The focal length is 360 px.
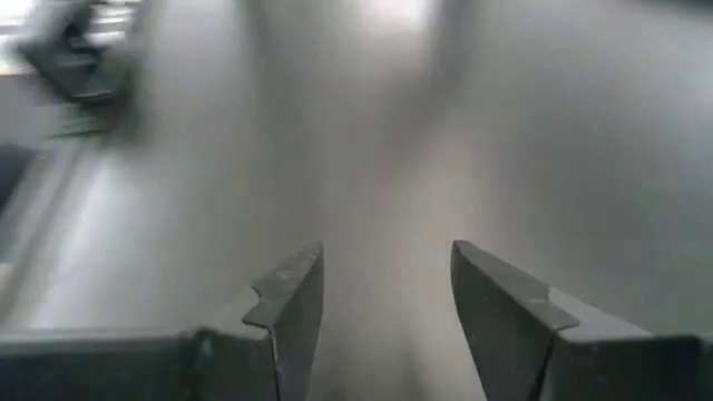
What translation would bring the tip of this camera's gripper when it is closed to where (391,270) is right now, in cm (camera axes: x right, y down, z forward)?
(0.7, 1.6, 7.2)

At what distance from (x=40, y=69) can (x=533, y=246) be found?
289 millimetres

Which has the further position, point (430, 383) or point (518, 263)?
point (518, 263)

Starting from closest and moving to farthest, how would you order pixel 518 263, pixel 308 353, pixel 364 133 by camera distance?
pixel 308 353
pixel 518 263
pixel 364 133

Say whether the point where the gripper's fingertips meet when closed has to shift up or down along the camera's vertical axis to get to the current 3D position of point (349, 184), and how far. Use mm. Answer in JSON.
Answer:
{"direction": "up", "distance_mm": 29}

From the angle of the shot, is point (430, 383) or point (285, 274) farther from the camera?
point (430, 383)

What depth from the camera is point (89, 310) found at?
0.570 feet

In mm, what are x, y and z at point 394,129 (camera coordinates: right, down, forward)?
(23, -45, 226)

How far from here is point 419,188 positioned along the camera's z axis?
204mm

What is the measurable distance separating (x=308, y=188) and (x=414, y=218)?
6.2cm

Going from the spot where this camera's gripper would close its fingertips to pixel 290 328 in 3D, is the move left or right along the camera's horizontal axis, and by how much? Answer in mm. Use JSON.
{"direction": "left", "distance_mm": 23}

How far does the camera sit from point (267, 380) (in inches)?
2.04

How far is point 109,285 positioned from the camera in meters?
0.179

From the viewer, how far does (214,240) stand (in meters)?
0.191

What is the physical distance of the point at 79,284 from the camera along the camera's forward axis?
7.08 inches

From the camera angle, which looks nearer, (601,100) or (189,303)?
(189,303)

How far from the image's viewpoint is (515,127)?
0.736ft

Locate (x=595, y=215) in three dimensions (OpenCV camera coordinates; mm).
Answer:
(129, 7, 193)

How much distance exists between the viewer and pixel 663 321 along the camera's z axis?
6.52 inches

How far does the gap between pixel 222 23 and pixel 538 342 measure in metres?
0.308

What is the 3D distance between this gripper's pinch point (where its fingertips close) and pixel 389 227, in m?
0.083

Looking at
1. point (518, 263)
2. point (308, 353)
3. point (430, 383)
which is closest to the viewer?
point (308, 353)

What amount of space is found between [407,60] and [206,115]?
0.469ft

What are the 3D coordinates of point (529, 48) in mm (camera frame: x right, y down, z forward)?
(125, -112, 260)

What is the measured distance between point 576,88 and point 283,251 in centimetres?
21.8

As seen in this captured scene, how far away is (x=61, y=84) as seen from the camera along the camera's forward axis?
21.3cm

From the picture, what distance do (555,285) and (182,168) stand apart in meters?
0.214
